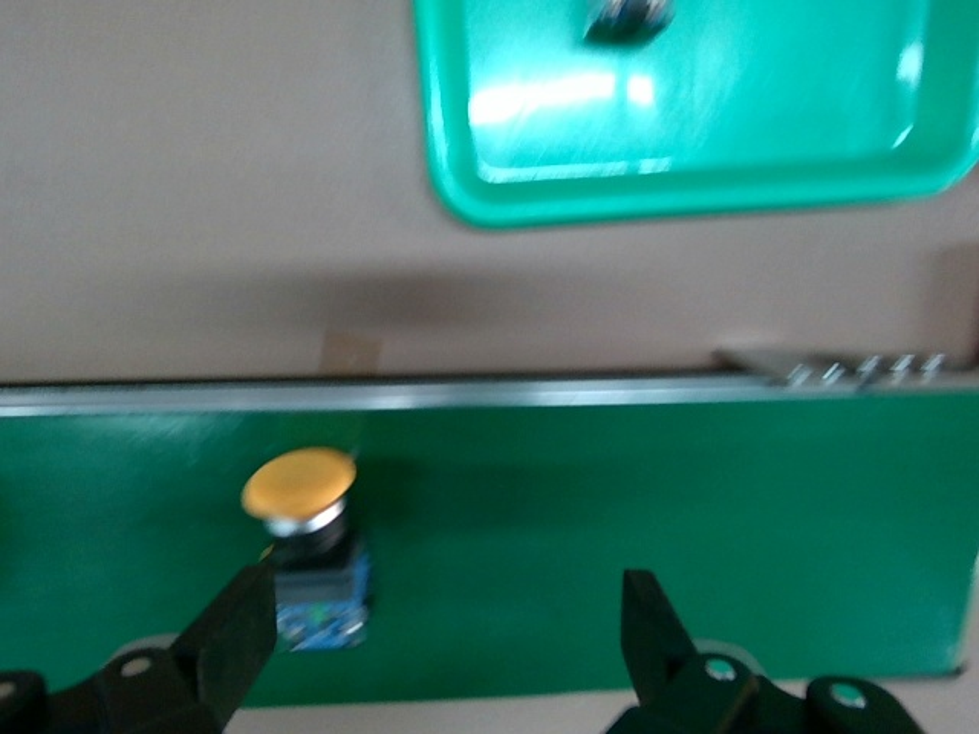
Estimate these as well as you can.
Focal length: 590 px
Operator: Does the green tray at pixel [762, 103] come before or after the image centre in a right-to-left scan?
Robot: Before
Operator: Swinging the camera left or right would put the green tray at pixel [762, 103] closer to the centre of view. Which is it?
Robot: Right
